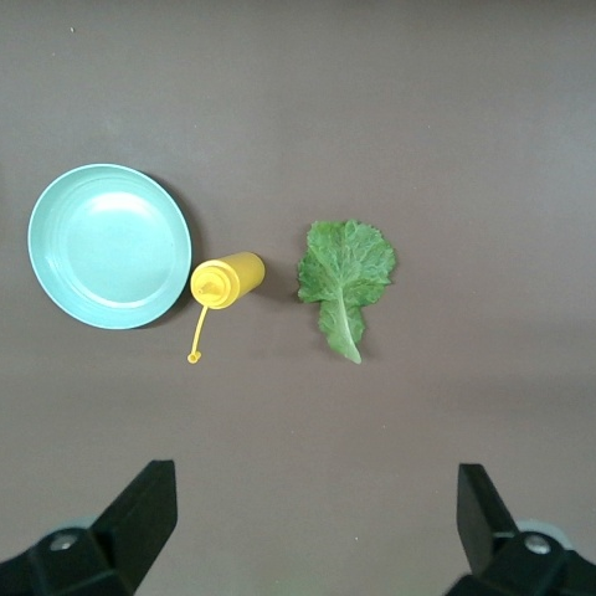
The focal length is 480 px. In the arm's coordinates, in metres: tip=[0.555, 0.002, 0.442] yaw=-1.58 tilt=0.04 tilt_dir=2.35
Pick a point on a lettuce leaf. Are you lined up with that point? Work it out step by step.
Lettuce leaf: pixel (347, 276)
Going straight down, the gripper lands at: (351, 297)
Offset right in the picture ≈ -0.005 m
Offset up in the picture ≈ 0.027 m
Picture right, in the arm's axes = (cos(yaw), sin(yaw)) = (cos(-1.58), sin(-1.58)) = (-0.009, -1.000)
Picture up, in the arm's axes = (-sin(yaw), cos(yaw)) = (1.000, -0.009)
Move = offset right * picture right + offset up * picture up = -0.005 * (-0.009, -1.000) + 0.027 * (1.000, -0.009) = (0.027, 0.005) m
Goal = tip + move = (0.555, 0.002) + (0.027, 0.005) = (0.582, 0.007) m
Distance to move = sqrt(0.027^2 + 0.005^2) = 0.027 m
Lined up (within 0.02 m)? 0.027 >= 0.02, so no
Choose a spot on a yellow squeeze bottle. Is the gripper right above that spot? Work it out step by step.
Yellow squeeze bottle: pixel (229, 278)
Going straight down, the gripper lands at: (351, 297)
Offset right in the picture ≈ -0.112 m
Offset up in the picture ≈ 0.037 m
Picture right, in the arm's axes = (cos(yaw), sin(yaw)) = (cos(-1.58), sin(-1.58)) = (-0.009, -1.000)
Picture up, in the arm's axes = (-sin(yaw), cos(yaw)) = (1.000, -0.009)
Move = offset right * picture right + offset up * picture up = -0.112 * (-0.009, -1.000) + 0.037 * (1.000, -0.009) = (0.038, 0.112) m
Goal = tip + move = (0.555, 0.002) + (0.038, 0.112) = (0.593, 0.114) m
Distance to move = sqrt(0.038^2 + 0.112^2) = 0.118 m
Lined up (within 0.02 m)? 0.118 >= 0.02, so no
